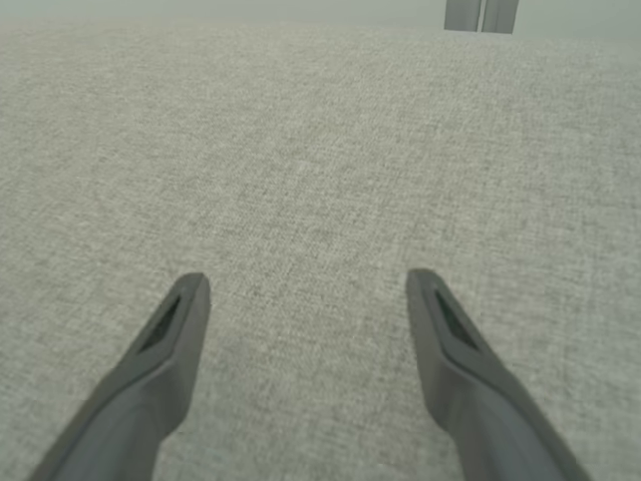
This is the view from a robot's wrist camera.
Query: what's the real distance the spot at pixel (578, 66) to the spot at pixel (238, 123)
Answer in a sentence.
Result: Measured point to point, the spot at pixel (578, 66) and the spot at pixel (238, 123) are 147 millimeters apart.
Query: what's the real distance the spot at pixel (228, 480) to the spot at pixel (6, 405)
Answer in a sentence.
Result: Measured point to point, the spot at pixel (228, 480) and the spot at pixel (6, 405) are 57 millimeters apart.
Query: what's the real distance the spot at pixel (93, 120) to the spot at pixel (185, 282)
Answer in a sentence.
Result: Measured point to point, the spot at pixel (93, 120) and the spot at pixel (185, 282) are 137 millimeters apart.
